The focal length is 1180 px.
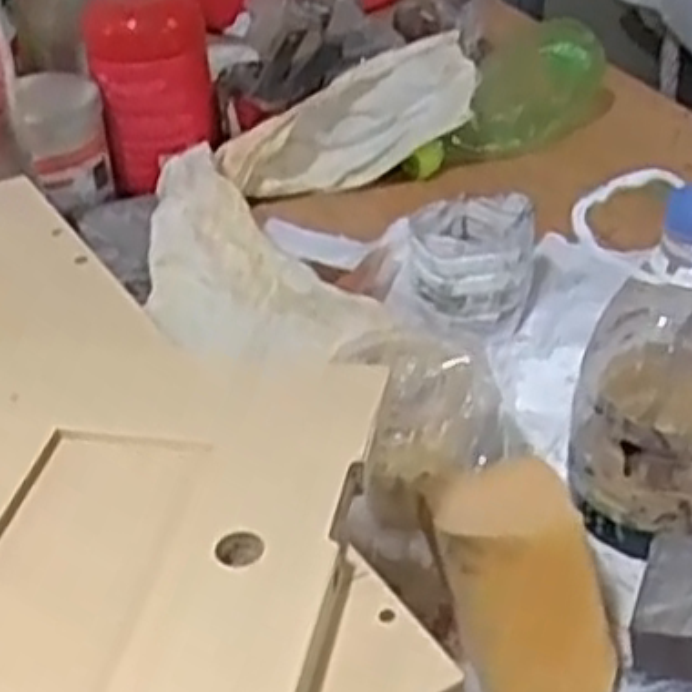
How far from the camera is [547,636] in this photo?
0.457 meters

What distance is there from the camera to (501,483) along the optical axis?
49.2 cm

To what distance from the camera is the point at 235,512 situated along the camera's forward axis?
1.213ft

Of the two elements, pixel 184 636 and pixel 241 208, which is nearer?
pixel 184 636

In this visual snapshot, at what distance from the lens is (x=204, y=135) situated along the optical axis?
2.743 ft

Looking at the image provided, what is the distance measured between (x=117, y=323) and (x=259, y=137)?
0.385 meters

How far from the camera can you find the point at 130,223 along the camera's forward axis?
2.593 ft

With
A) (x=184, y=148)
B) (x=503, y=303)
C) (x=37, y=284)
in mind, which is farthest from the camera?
(x=184, y=148)

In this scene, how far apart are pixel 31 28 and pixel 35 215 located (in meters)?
0.472

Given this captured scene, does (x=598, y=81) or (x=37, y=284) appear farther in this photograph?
(x=598, y=81)

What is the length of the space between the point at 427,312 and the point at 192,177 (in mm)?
192

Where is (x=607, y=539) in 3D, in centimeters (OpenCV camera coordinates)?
(12.3, 9.2, 55.5)

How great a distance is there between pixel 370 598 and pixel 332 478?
4.2 cm

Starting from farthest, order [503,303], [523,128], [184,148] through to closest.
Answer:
[523,128] > [184,148] > [503,303]

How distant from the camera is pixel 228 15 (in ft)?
3.757

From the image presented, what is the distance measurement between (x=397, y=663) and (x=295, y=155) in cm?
56.4

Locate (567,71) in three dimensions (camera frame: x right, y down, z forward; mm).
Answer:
(173, -214, 914)

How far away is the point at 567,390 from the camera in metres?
0.651

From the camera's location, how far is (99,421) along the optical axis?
0.414 metres

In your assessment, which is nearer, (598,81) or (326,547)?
(326,547)

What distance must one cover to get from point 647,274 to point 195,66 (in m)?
0.446

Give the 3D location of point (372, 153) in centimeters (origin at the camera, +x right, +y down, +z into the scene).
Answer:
(1.9, -14.0, 85.4)

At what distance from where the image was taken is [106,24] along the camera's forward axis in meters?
0.820
